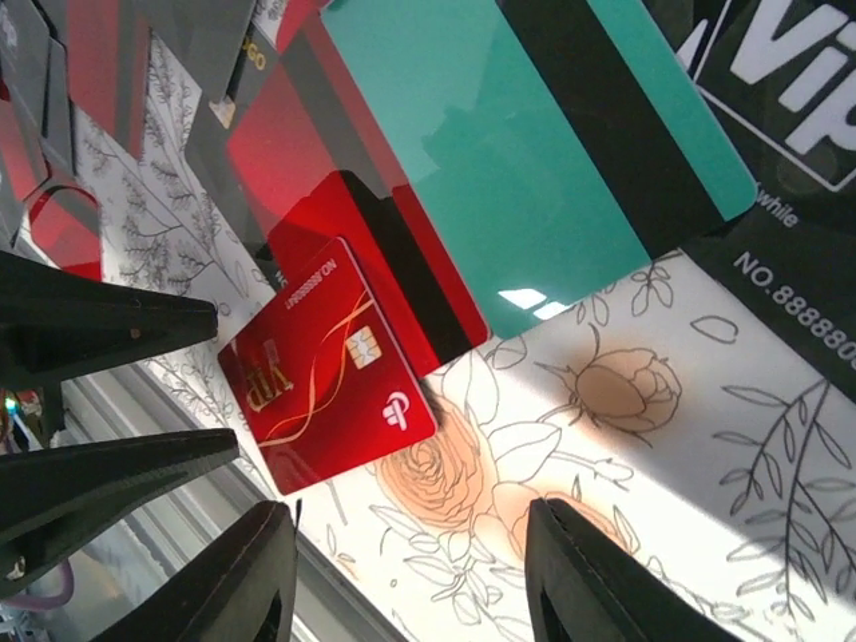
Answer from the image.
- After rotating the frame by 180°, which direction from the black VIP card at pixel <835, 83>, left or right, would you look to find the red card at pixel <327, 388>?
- right
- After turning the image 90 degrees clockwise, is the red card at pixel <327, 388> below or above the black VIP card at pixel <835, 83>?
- above
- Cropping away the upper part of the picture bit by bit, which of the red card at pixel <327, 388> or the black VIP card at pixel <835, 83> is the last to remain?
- the red card
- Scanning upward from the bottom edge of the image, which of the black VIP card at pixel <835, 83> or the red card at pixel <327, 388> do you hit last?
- the black VIP card
